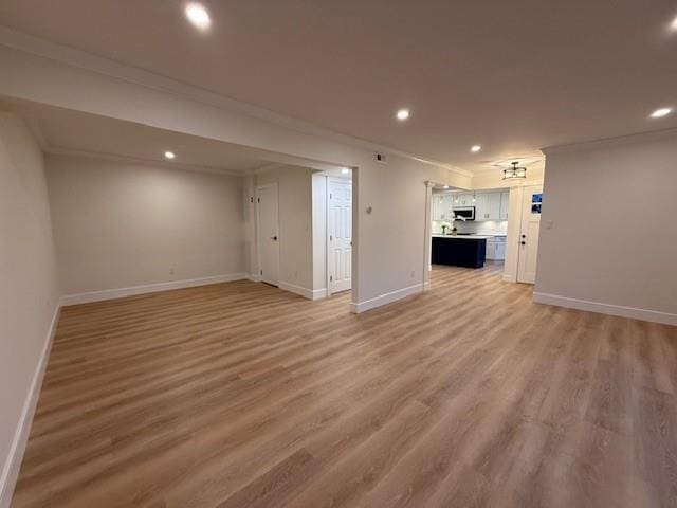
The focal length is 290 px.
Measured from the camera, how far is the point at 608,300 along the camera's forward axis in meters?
4.22

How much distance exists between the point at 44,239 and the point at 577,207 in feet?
23.7

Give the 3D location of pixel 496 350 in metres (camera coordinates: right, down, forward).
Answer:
(1.69, 1.03, 3.09)

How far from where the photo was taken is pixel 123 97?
2.17 metres

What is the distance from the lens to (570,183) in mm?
4438

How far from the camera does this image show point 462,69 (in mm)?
2154

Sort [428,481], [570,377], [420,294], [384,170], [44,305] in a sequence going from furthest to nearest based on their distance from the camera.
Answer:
[420,294]
[384,170]
[44,305]
[570,377]
[428,481]

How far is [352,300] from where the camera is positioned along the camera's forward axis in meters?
4.38

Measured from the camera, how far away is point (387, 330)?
12.0ft

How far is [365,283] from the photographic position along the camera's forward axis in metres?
4.40

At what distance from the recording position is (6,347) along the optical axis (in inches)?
67.3

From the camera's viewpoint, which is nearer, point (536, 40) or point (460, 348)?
point (536, 40)

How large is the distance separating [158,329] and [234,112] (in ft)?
9.22

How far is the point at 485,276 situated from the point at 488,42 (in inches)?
236

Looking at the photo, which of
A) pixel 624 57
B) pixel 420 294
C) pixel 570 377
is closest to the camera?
pixel 624 57

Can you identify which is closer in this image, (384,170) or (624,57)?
(624,57)

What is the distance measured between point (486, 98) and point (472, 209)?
22.9 feet

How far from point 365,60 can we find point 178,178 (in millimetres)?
4964

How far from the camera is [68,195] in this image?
4.64m

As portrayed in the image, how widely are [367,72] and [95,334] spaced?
4129 mm

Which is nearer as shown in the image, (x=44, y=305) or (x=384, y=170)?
(x=44, y=305)

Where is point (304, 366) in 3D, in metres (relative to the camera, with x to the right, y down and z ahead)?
(-0.33, 1.08, 2.77)

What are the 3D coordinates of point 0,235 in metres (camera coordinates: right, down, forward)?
(-2.06, -0.11, 1.76)
